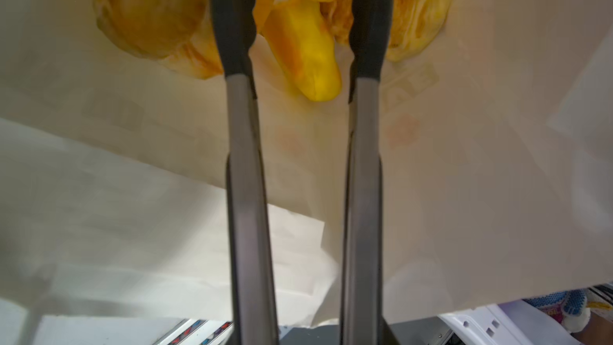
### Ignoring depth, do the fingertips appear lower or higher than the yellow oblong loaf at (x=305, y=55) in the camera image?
lower

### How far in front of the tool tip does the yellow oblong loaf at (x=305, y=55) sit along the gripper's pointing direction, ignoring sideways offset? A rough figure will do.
0.13 m

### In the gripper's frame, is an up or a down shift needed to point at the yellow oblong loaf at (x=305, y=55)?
up

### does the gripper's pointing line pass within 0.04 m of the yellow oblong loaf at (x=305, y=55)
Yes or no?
no

